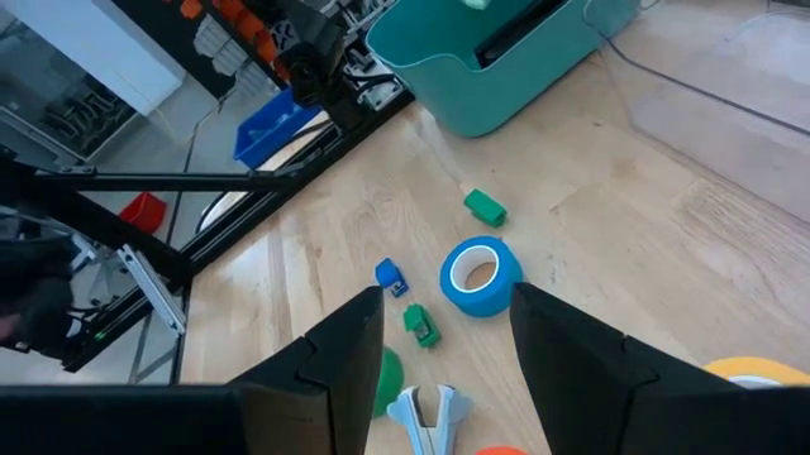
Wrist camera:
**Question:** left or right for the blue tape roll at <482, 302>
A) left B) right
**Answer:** B

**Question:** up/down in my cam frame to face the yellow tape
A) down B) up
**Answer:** A

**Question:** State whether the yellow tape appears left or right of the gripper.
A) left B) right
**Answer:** B

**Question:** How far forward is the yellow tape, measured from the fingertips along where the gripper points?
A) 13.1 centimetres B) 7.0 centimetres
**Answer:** B

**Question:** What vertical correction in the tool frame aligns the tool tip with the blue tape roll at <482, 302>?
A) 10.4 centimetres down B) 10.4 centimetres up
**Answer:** A

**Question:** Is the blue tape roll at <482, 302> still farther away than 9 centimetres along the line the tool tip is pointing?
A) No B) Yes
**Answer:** B

